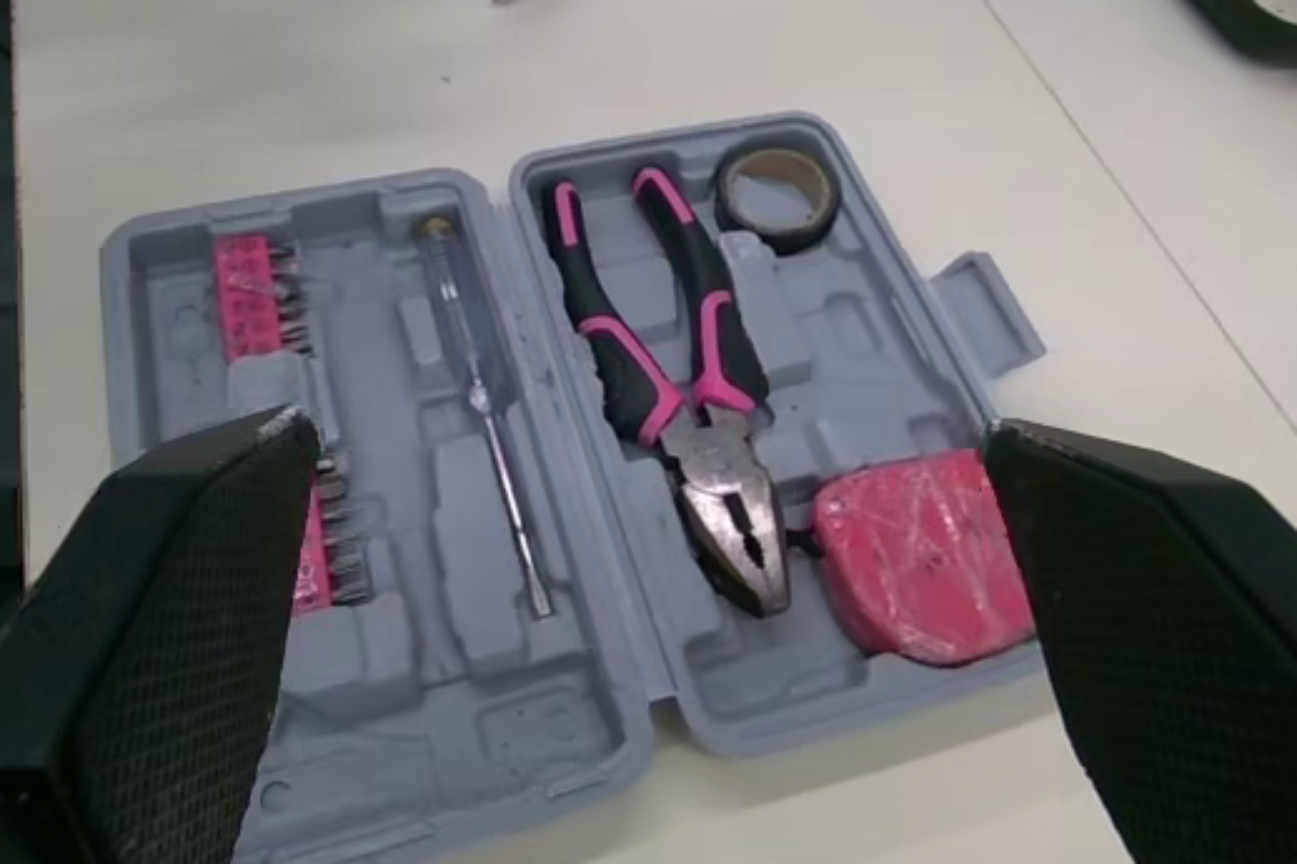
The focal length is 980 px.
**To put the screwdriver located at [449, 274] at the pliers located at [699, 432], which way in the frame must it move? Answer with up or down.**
down

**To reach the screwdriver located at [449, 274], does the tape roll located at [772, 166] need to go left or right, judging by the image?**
left

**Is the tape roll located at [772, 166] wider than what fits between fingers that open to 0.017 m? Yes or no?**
Yes

